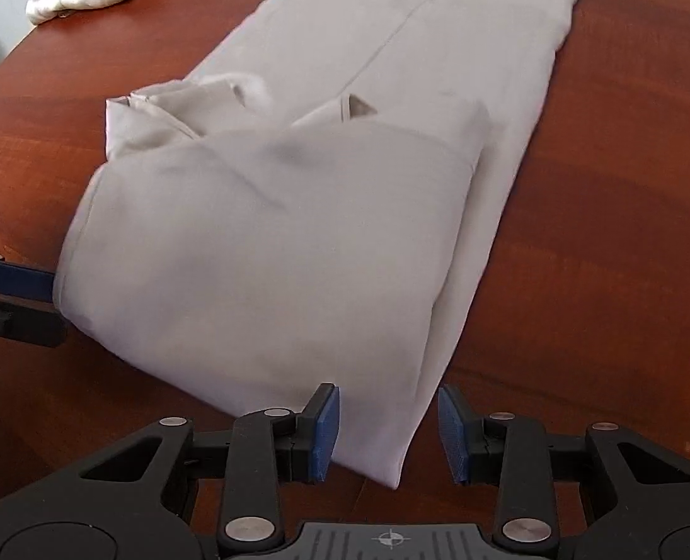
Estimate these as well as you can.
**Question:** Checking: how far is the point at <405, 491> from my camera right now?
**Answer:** About 0.184 m.

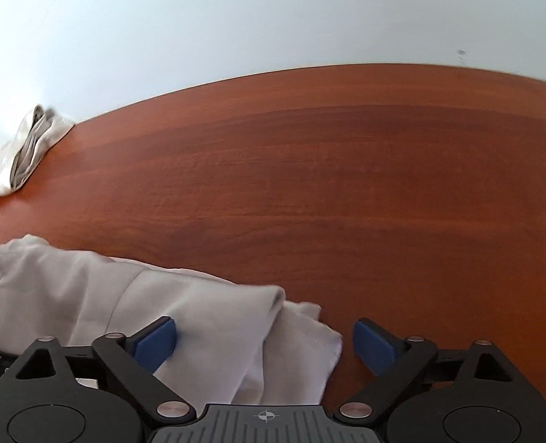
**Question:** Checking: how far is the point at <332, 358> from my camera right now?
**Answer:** About 0.140 m.

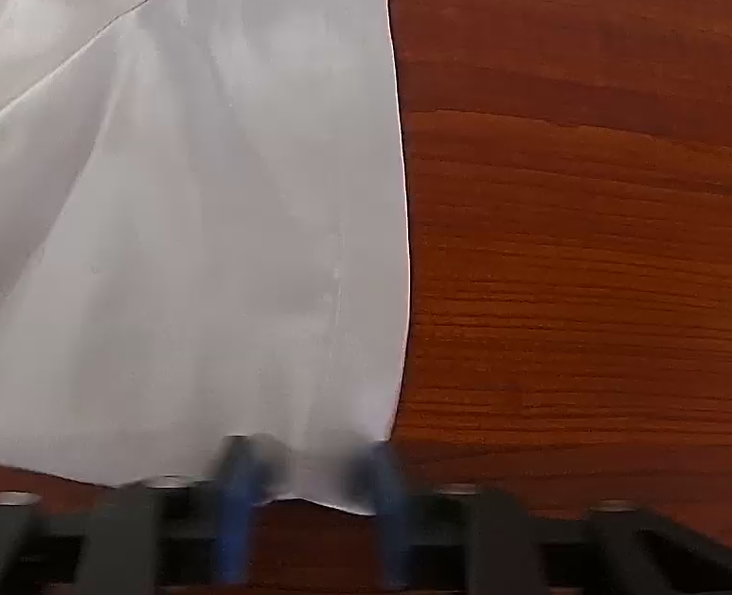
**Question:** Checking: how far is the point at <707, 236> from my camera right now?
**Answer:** About 0.211 m.

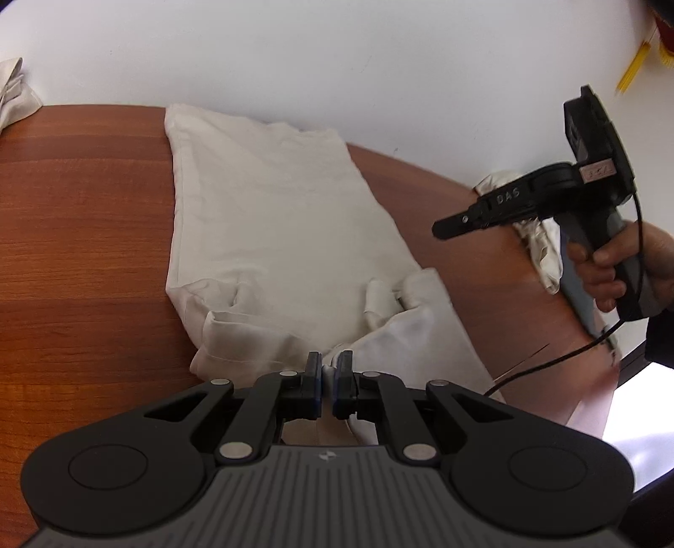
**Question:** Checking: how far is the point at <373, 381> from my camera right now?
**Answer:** About 0.100 m.

